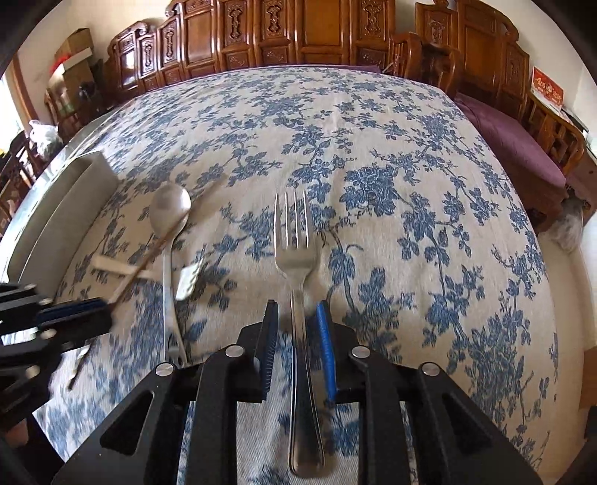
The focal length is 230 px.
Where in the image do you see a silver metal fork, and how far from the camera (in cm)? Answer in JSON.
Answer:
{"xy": [294, 256], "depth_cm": 15.1}

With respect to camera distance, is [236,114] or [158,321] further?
[236,114]

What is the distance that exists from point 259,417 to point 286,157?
21.5 centimetres

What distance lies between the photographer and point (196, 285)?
0.14 metres

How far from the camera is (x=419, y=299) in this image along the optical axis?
12.9 cm

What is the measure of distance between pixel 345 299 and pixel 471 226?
0.13 m

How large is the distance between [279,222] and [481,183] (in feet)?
0.74

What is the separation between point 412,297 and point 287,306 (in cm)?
7.8

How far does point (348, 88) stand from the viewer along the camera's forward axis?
33.0cm

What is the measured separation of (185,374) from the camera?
67 mm

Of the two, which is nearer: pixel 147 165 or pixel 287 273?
pixel 287 273

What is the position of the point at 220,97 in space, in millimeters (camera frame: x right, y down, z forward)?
(-146, -294, 347)

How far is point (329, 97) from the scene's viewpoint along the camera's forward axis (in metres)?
0.30

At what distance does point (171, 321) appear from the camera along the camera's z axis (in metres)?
0.13

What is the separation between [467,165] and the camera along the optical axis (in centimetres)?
20.3

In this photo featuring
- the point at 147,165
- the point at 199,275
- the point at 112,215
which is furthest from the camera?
the point at 147,165

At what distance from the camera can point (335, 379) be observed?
0.223ft

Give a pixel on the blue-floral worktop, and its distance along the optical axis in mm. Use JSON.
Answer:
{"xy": [410, 187], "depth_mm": 182}

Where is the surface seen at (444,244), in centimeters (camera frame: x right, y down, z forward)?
(11.1, -0.5, 14.9)
